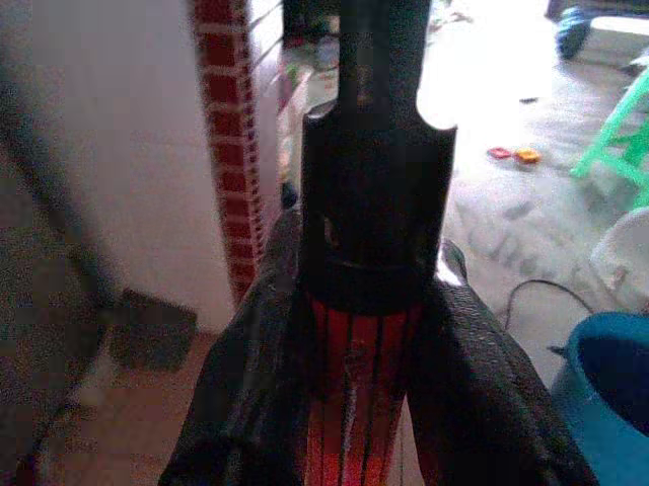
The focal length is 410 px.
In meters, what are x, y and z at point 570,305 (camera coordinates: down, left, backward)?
(0.162, -0.623, -1.063)

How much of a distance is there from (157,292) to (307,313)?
0.881 metres

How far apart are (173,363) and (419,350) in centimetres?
89.2

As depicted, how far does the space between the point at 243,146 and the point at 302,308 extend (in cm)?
55.5

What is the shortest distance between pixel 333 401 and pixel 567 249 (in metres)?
1.347

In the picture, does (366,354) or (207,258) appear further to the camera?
(207,258)

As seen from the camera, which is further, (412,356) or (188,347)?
(188,347)

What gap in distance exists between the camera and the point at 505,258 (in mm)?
1189

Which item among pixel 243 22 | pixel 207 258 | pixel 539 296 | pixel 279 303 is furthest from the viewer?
pixel 539 296

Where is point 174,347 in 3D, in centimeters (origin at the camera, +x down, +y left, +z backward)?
(22.3, 32.2, -87.2)

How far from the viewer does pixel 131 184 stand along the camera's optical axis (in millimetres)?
683

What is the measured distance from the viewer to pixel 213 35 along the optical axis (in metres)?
0.499

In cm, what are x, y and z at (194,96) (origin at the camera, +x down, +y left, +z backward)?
(-19.2, 17.6, -54.4)

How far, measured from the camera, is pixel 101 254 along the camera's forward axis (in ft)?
2.714

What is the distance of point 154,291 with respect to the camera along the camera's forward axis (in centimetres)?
86.9

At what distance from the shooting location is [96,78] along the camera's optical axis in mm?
571

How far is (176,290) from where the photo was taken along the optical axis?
85.4cm

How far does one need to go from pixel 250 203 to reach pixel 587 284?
96.4 centimetres

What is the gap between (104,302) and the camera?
92.2 centimetres

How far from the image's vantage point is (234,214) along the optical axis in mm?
678

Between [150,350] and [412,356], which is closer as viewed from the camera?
[412,356]

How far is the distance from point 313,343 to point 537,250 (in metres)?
1.304

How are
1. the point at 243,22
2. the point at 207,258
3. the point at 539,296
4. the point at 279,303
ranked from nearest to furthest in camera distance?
the point at 279,303, the point at 243,22, the point at 207,258, the point at 539,296
